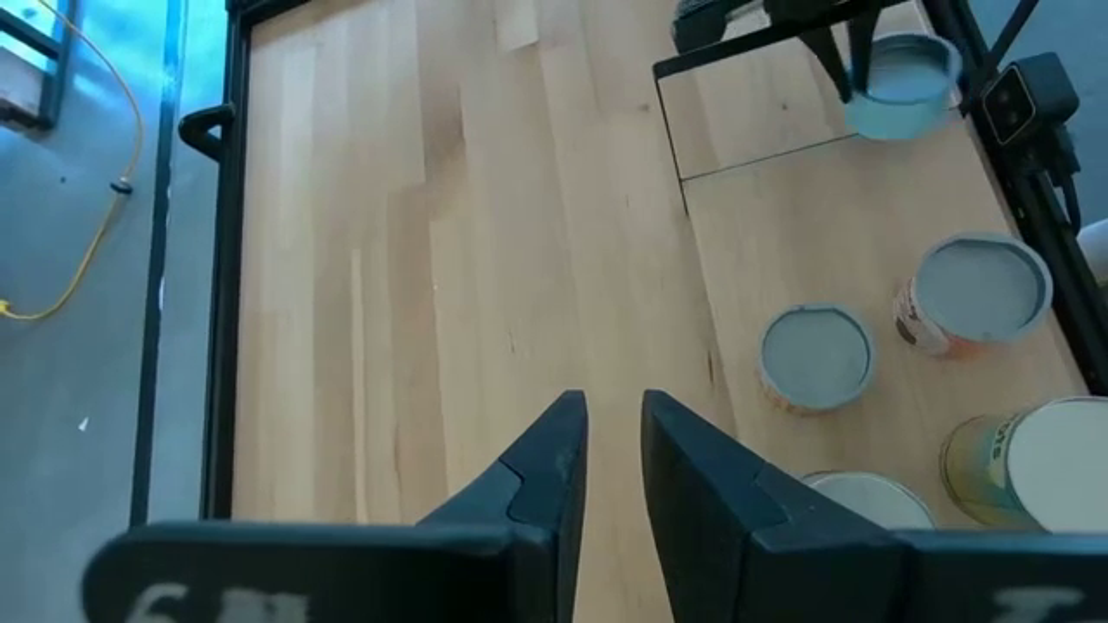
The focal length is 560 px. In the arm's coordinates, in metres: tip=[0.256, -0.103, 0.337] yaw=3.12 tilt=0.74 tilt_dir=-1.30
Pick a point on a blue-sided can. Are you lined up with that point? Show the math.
Blue-sided can: at (904, 83)
Where the gripper would land if lowered vertically: (693, 496)
Gap right in the picture ≈ 0.160 m
Gap up in the picture ≈ 0.246 m
Picture right, in the arm's axes = (cos(yaw), sin(yaw)) = (cos(3.12), sin(3.12)) = (-1.000, 0.022)
Picture up, in the arm's axes = (-sin(yaw), cos(yaw)) = (-0.022, -1.000)
Move = gap right × picture right + gap up × picture up = 0.160 × (-1.000, 0.022) + 0.246 × (-0.022, -1.000) = (-0.165, -0.242) m
New position = tip + move = (0.256, -0.103) + (-0.165, -0.242) = (0.091, -0.345) m
Distance to move = √((-0.165)² + (-0.242)²) = 0.293 m
Lined up (within 0.02 m)? 0.293 ≥ 0.02, so no
